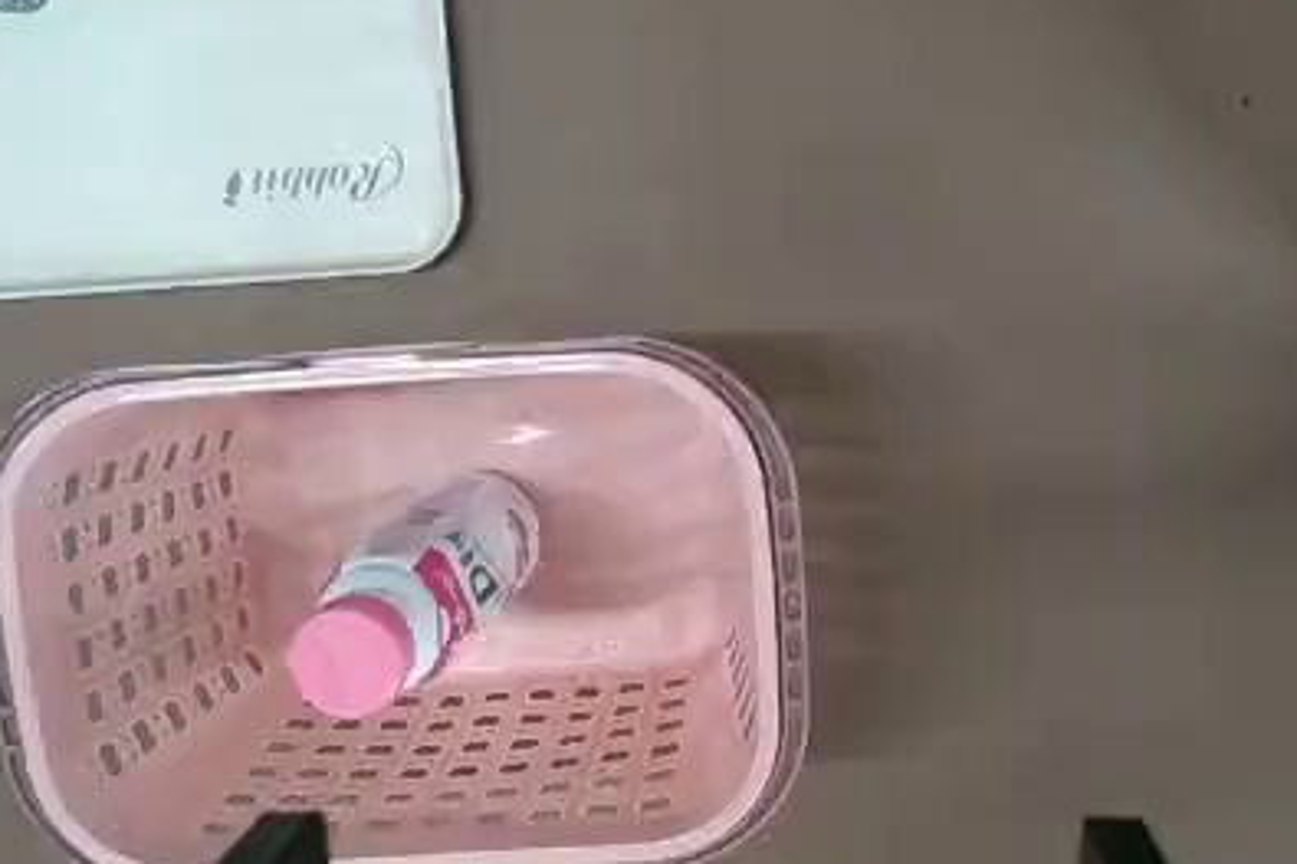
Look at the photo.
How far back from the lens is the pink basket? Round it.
About 55 centimeters.
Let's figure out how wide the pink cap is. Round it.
About 4 centimeters.
